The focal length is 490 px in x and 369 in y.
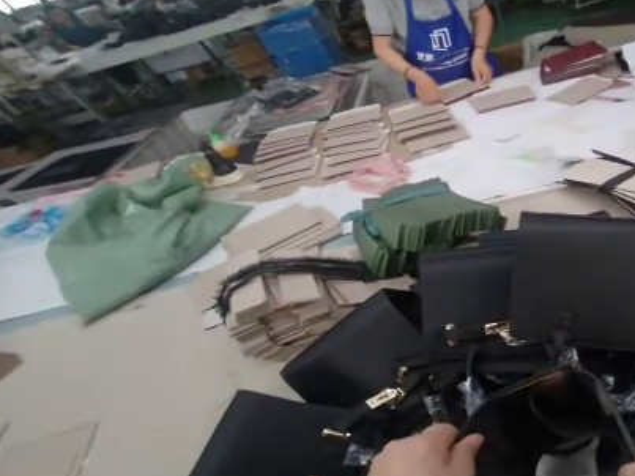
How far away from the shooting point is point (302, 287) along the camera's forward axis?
2.664 feet

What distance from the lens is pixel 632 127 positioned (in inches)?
39.82

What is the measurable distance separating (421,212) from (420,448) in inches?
23.00

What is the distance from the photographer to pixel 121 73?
6581mm

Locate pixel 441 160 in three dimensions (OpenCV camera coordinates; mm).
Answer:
(331, -274, 1268)

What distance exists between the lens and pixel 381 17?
155.2cm

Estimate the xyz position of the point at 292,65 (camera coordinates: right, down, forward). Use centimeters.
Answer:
(-12.8, -183.8, 425.1)

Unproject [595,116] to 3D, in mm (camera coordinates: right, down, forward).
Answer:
(706, -424, 1123)

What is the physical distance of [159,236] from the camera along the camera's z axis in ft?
4.487

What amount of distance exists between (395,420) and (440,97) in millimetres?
1341

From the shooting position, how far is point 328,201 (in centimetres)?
128.6

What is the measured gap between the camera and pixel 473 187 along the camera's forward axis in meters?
1.071

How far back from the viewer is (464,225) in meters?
0.845

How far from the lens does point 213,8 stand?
471.3 centimetres
